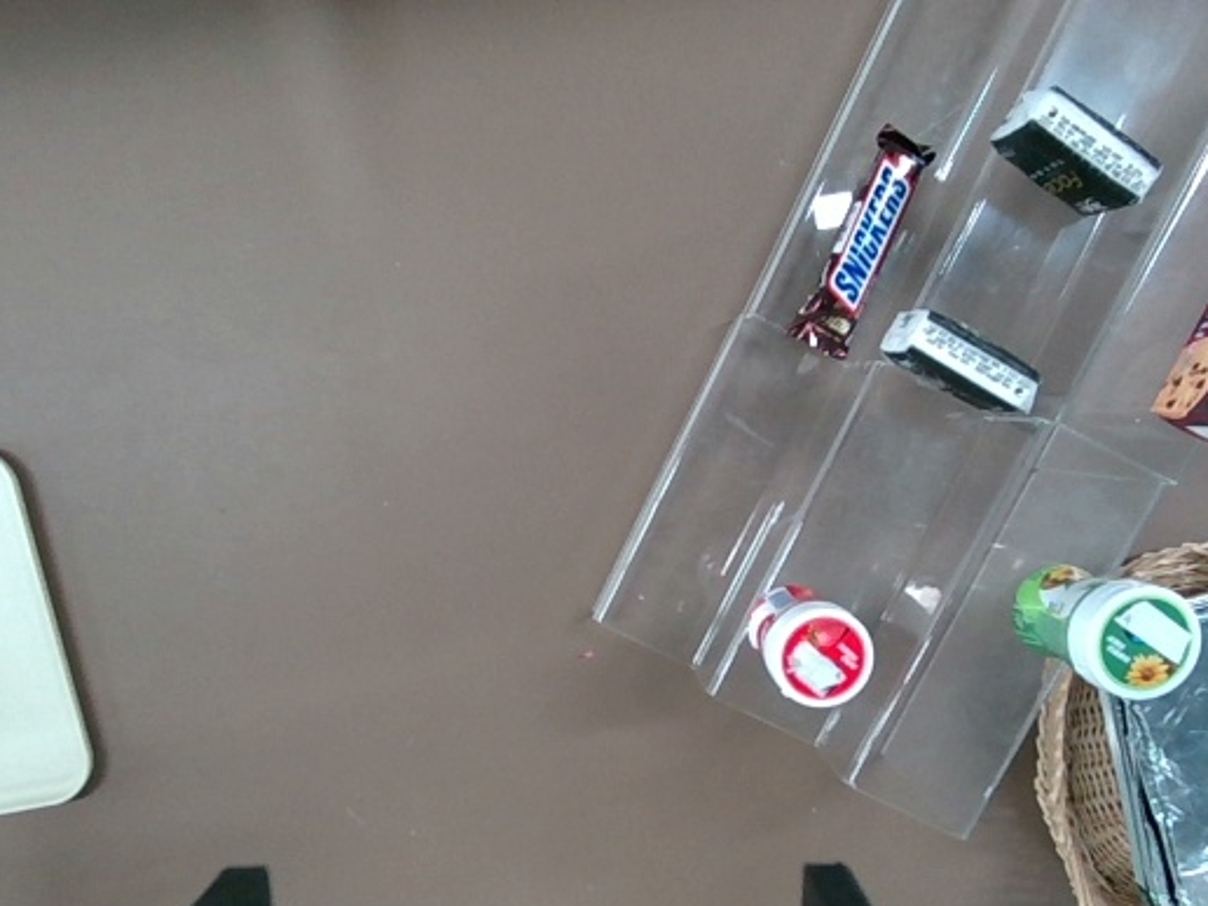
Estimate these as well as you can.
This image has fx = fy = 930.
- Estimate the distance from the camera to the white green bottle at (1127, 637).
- roughly 397 mm
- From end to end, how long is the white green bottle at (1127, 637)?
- roughly 90 mm
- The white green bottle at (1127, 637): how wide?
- roughly 46 mm
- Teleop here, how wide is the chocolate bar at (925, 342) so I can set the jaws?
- roughly 31 mm
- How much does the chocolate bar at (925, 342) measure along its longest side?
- roughly 83 mm
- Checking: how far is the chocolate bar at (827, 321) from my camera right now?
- roughly 526 mm
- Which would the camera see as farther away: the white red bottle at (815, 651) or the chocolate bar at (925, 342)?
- the chocolate bar
